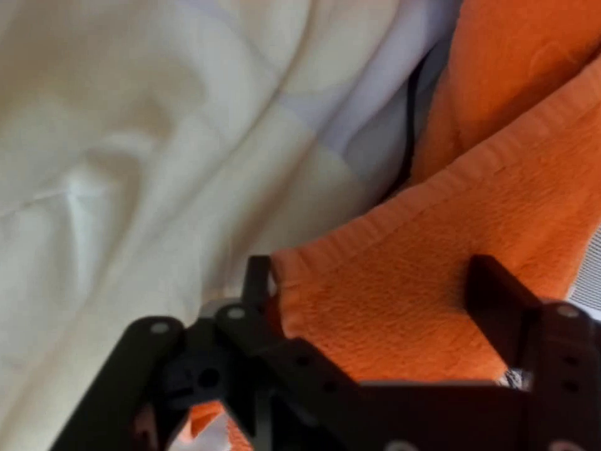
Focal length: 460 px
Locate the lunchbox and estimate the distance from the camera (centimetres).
no lunchbox in this image
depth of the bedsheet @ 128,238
13.6 centimetres
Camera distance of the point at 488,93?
18.3 centimetres
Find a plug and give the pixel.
can't see any plug
